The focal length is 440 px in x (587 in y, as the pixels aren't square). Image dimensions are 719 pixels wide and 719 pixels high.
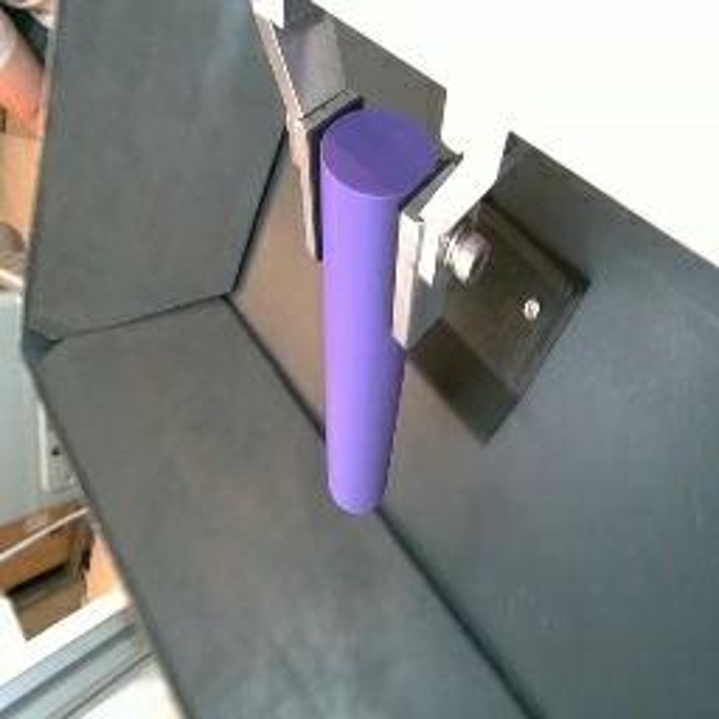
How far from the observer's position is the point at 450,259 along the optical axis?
10.7 cm

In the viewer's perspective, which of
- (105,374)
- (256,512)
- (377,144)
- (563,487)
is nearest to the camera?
(377,144)

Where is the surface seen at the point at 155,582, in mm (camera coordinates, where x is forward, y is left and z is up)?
(399, 180, -154)

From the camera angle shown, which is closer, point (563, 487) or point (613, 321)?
point (613, 321)

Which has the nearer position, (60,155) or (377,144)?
(377,144)

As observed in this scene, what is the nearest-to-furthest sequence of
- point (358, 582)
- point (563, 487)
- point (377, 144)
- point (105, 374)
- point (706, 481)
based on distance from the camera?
point (377, 144)
point (706, 481)
point (563, 487)
point (358, 582)
point (105, 374)

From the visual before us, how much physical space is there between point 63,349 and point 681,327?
58.6cm

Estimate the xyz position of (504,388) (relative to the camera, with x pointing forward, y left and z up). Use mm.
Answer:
(327, -114, -17)

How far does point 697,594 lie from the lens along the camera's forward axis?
0.277 m

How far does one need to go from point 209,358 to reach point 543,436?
341 millimetres

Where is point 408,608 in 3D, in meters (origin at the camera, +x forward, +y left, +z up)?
(0.376, -0.049, -0.161)

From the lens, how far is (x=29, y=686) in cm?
36.9

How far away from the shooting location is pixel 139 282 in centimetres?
48.7

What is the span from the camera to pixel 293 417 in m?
0.448

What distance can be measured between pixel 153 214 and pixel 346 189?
410 millimetres

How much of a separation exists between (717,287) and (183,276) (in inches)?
18.31

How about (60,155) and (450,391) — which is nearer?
(450,391)

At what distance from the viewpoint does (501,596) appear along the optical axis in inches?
13.90

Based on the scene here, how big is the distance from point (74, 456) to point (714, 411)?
544 mm

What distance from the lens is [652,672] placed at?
11.64 inches

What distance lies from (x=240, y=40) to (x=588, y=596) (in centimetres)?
44.8

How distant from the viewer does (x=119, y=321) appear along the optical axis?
506 millimetres

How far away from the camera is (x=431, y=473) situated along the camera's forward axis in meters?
0.379
